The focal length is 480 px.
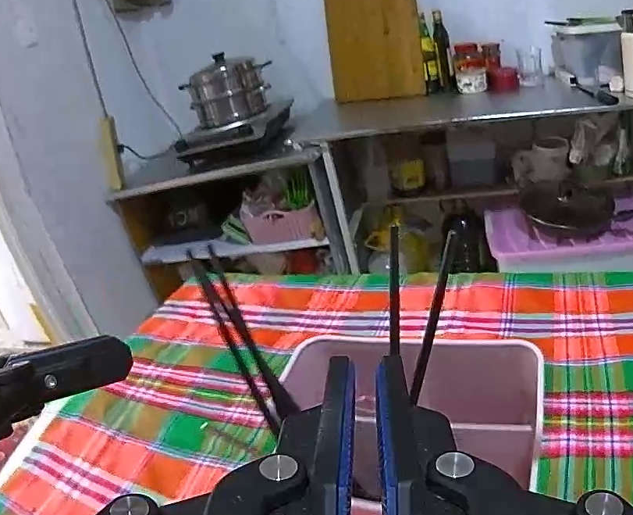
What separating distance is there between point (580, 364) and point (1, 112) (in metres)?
1.407

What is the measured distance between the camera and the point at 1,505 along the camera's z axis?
386 mm

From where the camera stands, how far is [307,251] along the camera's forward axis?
5.409ft

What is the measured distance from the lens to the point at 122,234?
1.541 metres

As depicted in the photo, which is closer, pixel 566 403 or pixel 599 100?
pixel 566 403

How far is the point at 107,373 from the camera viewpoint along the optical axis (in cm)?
17.9

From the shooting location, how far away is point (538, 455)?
0.209 meters

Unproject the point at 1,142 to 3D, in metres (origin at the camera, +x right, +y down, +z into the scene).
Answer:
(-0.887, -0.312, 1.107)

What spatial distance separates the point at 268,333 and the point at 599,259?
1.061m

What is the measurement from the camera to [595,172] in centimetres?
134.9

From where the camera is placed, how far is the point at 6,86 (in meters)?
1.080

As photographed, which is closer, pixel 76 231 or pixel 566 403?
pixel 566 403

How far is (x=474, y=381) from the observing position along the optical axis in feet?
0.882

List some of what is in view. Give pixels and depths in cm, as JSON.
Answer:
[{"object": "pink divided utensil holder", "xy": [489, 391], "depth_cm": 26.7}]

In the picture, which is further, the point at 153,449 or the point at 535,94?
the point at 535,94

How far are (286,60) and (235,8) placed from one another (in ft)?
0.921

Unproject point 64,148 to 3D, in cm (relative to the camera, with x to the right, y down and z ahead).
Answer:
(-77.2, -32.2, 129.2)
